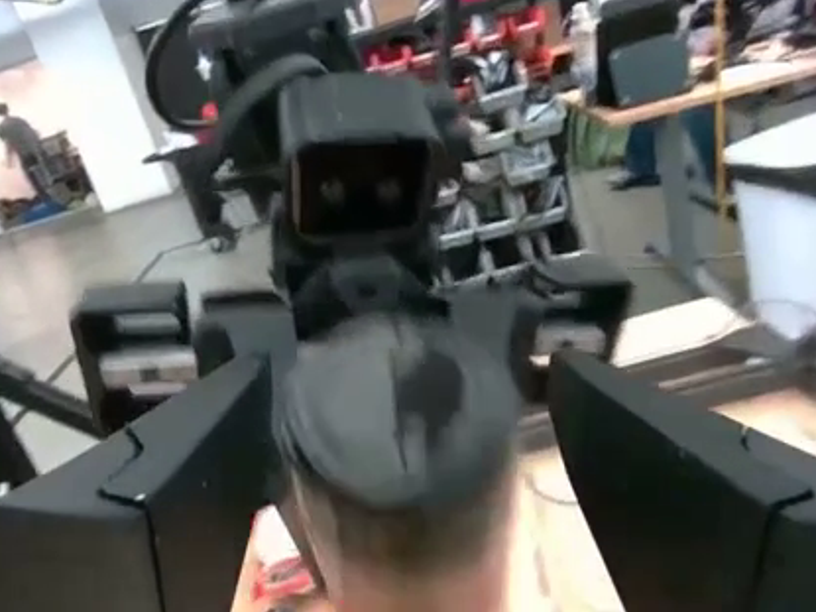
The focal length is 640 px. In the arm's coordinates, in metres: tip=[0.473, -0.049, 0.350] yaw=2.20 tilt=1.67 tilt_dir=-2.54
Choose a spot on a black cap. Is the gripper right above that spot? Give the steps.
Black cap: pixel (392, 408)
Spot straight below the gripper: (424, 429)
Offset right in the image ≈ -0.004 m
Offset up in the image ≈ 0.004 m
Image right, in the arm's axes = (cos(yaw), sin(yaw)) = (cos(2.20), sin(2.20)) = (-0.589, 0.808)
Image up, in the arm's axes = (-sin(yaw), cos(yaw)) = (-0.808, -0.589)
Move = offset right × image right + offset up × image up = -0.004 × (-0.589, 0.808) + 0.004 × (-0.808, -0.589) = (-0.001, -0.006) m
Target = tip + move = (0.473, -0.049) + (-0.001, -0.006) = (0.472, -0.055) m
Length of the move = √((-0.001)² + (-0.006)²) = 0.006 m
Lined up (within 0.02 m)? 0.006 < 0.02, so yes
